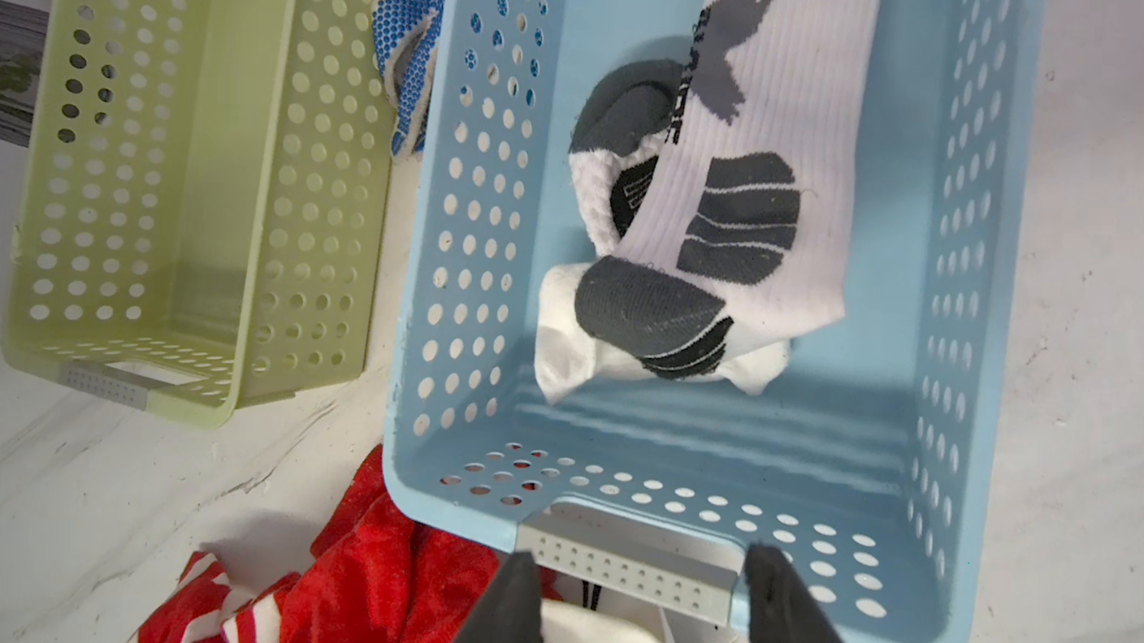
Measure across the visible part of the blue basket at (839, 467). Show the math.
Physical size ≈ 21.0 cm
Opposite edges: (425, 167), (1016, 242)
Size in the image = √((1016 - 425)² + (242 - 167)²) = 596 px
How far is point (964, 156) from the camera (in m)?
0.201
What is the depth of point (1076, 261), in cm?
22.0
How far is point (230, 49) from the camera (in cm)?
39.7
